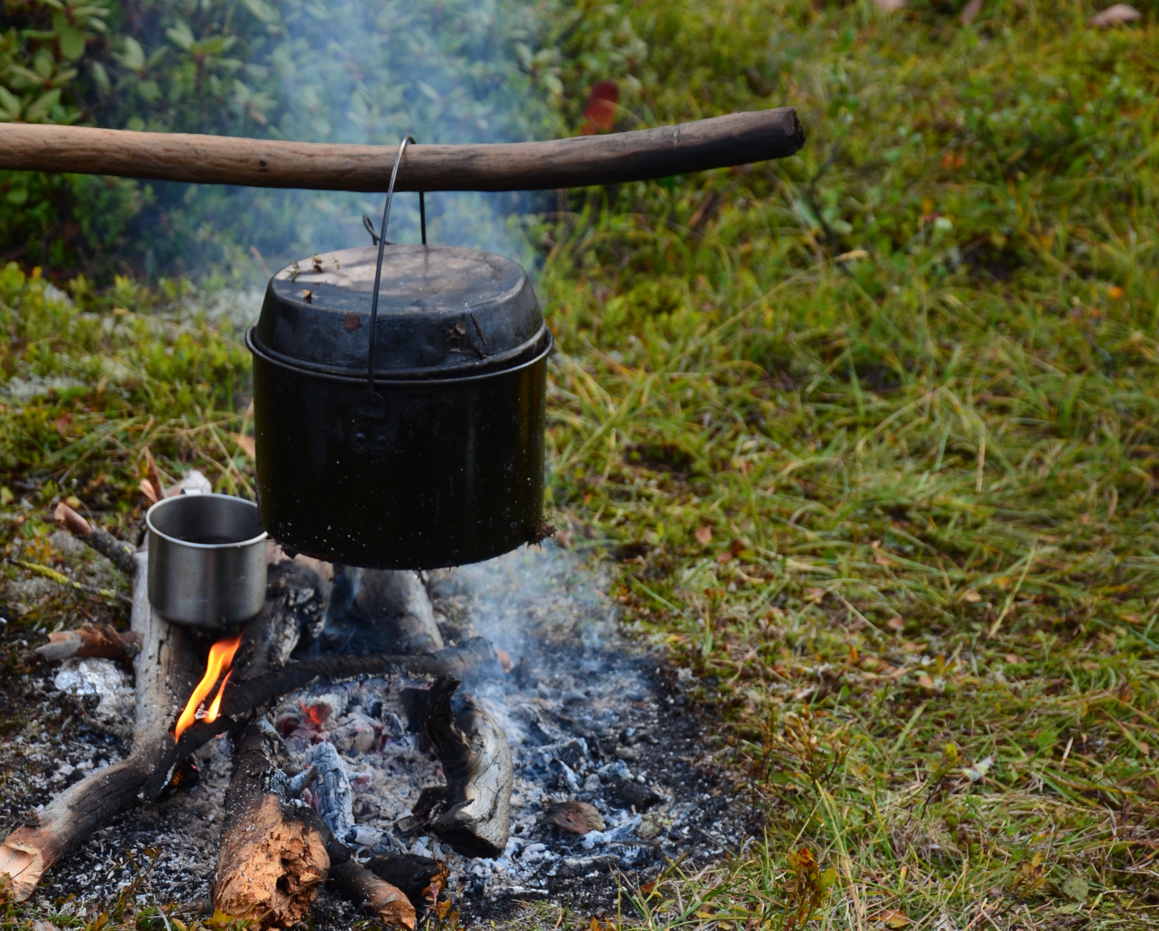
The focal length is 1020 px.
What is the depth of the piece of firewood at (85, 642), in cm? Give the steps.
Edge pixels: (34, 649), (141, 646)
True size ~ 30.8 cm
Size in the image = sqrt((141 - 34)**2 + (649 - 646)**2) = 107 px
Distance from the camera = focal length * true size / size in the image = 1020 * 30.8 / 107 = 293.6 cm
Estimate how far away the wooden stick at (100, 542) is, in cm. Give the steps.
Edge pixels: (56, 506), (137, 565)
True size ~ 32.1 cm
Size in the image = sqrt((137 - 56)**2 + (565 - 506)**2) = 100 px
Distance from the camera = focal length * true size / size in the image = 1020 * 32.1 / 100 = 327.4 cm
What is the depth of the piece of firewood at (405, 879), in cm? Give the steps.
Edge pixels: (373, 856), (427, 906)
True size ~ 17.5 cm
Size in the image = sqrt((427 - 373)**2 + (906 - 856)**2) = 74 px
Distance from the camera = focal length * true size / size in the image = 1020 * 17.5 / 74 = 241.2 cm
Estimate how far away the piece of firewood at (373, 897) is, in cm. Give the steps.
Edge pixels: (331, 867), (415, 921)
True size ~ 22.9 cm
Size in the image = sqrt((415 - 331)**2 + (921 - 867)**2) = 100 px
Distance from the camera = focal length * true size / size in the image = 1020 * 22.9 / 100 = 233.6 cm
